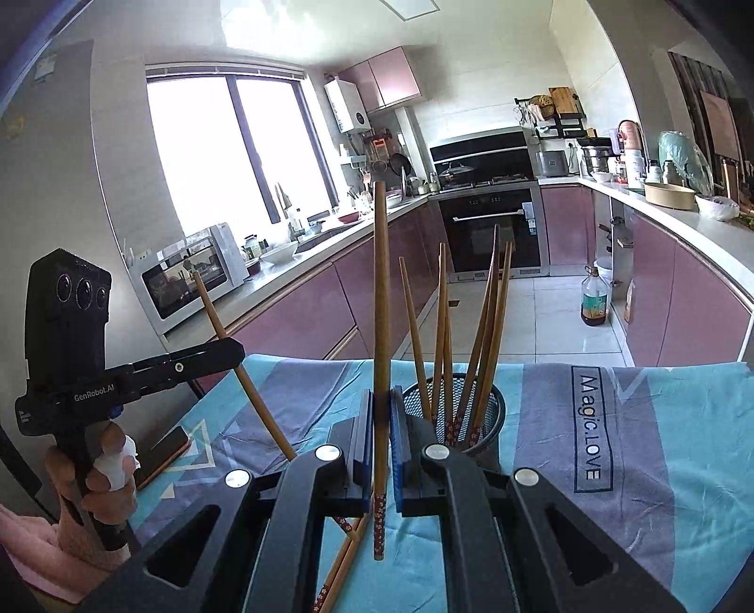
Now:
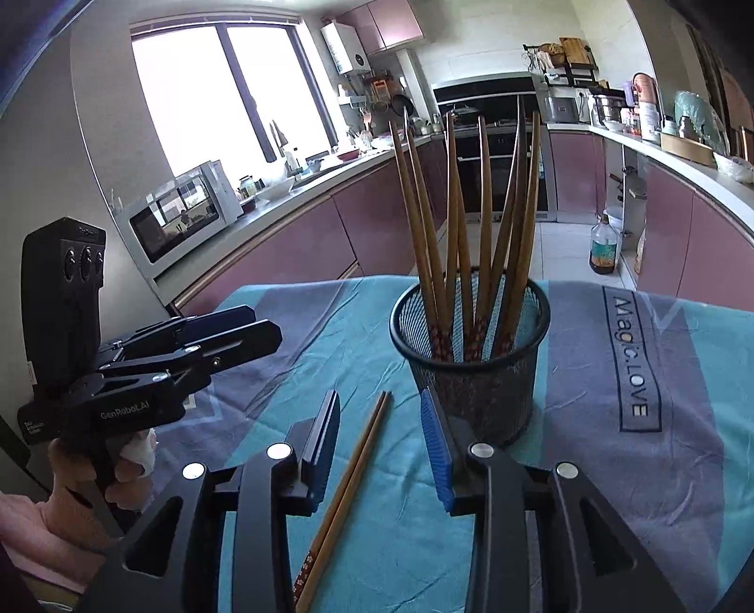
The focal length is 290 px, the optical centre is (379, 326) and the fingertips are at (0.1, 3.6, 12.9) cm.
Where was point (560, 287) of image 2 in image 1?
[533, 370]
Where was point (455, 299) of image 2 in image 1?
[439, 399]
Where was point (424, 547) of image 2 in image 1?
[413, 582]
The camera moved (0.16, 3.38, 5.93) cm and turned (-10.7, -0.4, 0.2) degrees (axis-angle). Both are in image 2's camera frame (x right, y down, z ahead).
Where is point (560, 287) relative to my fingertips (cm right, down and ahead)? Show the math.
Match in image 1: (533, 370)
Lens distortion: too large to triangulate
Depth ≈ 25.9 cm
Right of the camera ≈ 19.0 cm
Down from the camera ≈ -4.0 cm
Offset = (right, down, depth) − fingertips = (19.0, -4.0, 25.9) − (0.1, 3.6, 12.9) = (18.9, -7.6, 13.0) cm
Between the fingers? no
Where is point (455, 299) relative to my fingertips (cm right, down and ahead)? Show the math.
Match in image 1: (439, 399)
Lens distortion: too large to triangulate
Depth ≈ 17.9 cm
Right of the camera = (x − centre x) × depth / focal length = (455 − 379) × 17.9 / 290 = 4.7 cm
Down from the camera = (y − centre y) × depth / focal length = (299 − 326) × 17.9 / 290 = -1.7 cm
Offset = (right, down, depth) − fingertips = (4.7, -1.7, 17.9) − (0.1, 3.6, 12.9) = (4.6, -5.3, 5.0) cm
Between the fingers? no
